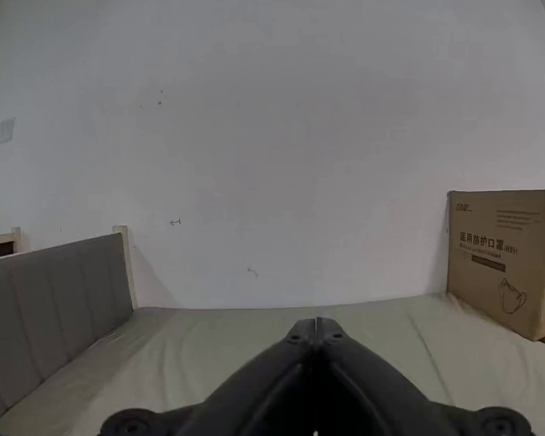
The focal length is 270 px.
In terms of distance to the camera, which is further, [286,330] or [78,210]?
[78,210]

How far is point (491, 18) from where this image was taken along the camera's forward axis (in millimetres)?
943

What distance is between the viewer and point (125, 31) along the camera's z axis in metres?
1.078

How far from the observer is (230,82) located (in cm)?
108.2

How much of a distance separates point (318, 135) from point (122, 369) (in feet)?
3.662

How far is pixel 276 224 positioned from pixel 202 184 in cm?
36.1

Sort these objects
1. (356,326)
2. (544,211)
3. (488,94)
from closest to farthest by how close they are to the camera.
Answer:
(544,211) < (356,326) < (488,94)

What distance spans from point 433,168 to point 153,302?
4.770ft

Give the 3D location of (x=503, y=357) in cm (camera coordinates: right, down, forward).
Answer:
(63.1, 41.1, 48.8)

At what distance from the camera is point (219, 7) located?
1057mm

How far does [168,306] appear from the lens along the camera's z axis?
3.794 feet

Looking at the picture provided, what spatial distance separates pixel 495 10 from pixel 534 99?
2.168 ft

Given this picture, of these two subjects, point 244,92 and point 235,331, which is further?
point 244,92

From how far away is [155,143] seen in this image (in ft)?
3.650

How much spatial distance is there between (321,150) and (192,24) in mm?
915

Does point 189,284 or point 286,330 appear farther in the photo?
point 189,284

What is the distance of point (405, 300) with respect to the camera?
3.481ft

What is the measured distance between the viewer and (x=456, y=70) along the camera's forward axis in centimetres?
101.2

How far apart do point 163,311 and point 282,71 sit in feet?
3.910

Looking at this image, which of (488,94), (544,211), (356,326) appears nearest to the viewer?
(544,211)

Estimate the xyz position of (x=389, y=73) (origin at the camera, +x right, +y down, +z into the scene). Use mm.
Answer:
(531, -684, 1044)

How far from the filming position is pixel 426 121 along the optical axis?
1.051 meters

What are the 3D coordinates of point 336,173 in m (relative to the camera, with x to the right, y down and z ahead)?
(0.268, -0.188, 1.092)
